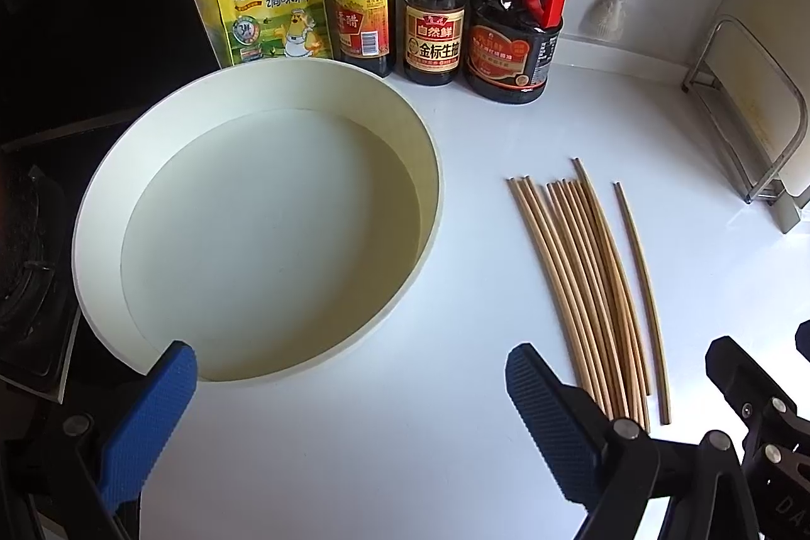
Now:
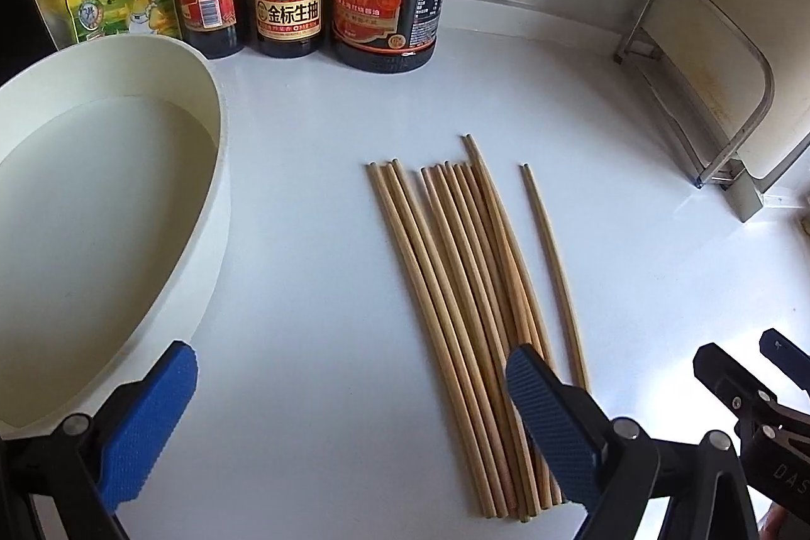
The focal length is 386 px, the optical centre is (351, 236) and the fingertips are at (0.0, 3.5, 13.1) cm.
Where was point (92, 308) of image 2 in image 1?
[307, 285]
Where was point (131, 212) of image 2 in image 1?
[333, 208]
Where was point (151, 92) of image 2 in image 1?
[328, 108]
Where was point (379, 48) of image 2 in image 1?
[507, 84]
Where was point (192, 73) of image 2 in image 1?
[378, 97]
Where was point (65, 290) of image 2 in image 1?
[275, 270]
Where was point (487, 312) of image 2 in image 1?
[600, 303]
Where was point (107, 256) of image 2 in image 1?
[315, 243]
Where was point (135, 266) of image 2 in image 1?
[344, 252]
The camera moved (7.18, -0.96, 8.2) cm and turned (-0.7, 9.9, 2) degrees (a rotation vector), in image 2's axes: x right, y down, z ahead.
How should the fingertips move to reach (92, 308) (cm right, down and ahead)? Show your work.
In image 1: (307, 285)
Lens distortion: too large to triangulate
Depth ≈ 18.4 cm
Right of the camera ≈ -15.1 cm
Down from the camera ≈ 4.2 cm
Offset = (right, down, depth) − fingertips = (-15.1, 4.2, 18.4) − (0.0, 3.5, 13.1) = (-15.1, 0.7, 5.3) cm
Between the fingers? no
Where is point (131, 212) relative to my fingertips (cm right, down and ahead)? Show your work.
In image 1: (333, 208)
Lens distortion: too large to triangulate
Depth ≈ 21.6 cm
Right of the camera ≈ -14.0 cm
Down from the camera ≈ -1.5 cm
Offset = (right, down, depth) − fingertips = (-14.0, -1.5, 21.6) − (0.0, 3.5, 13.1) = (-14.0, -5.0, 8.5) cm
Between the fingers? no
